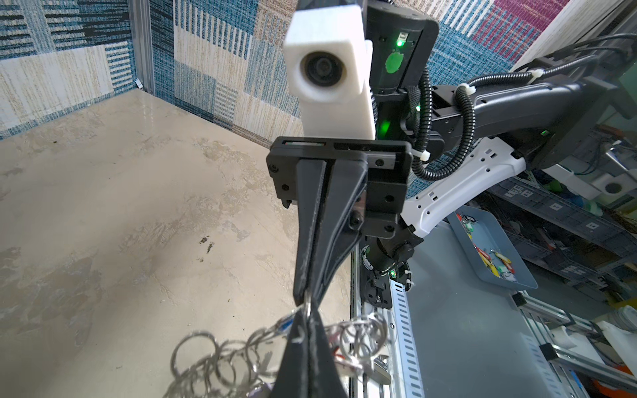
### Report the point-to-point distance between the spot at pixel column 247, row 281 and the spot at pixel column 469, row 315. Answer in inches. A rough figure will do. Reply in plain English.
approx 21 inches

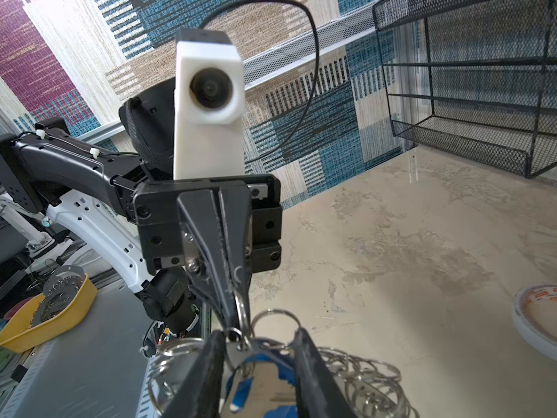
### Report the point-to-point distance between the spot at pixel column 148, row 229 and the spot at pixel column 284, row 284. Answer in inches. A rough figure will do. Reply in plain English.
approx 16 inches

